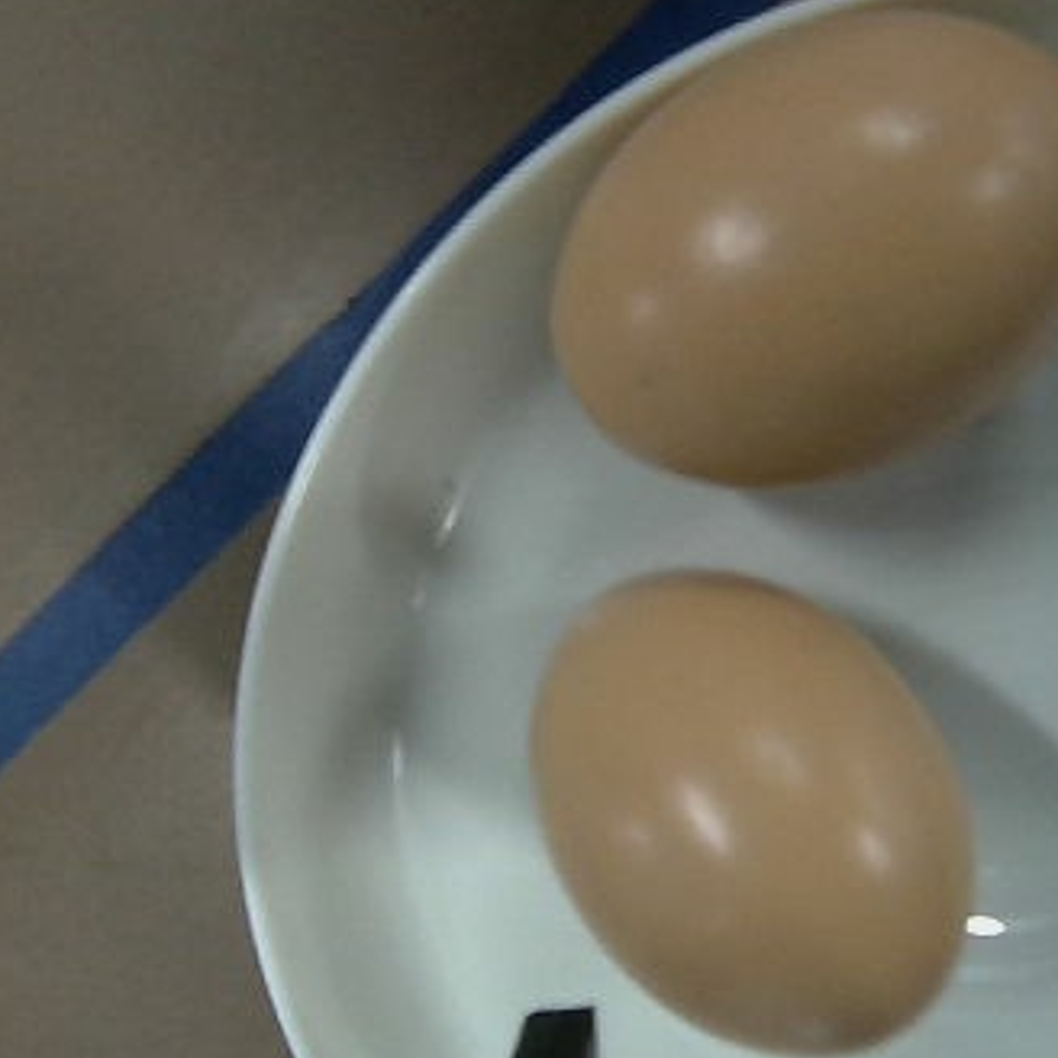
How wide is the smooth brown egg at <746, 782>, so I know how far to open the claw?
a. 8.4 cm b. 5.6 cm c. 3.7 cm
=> b. 5.6 cm
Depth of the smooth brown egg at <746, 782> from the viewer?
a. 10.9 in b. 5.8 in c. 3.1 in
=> b. 5.8 in
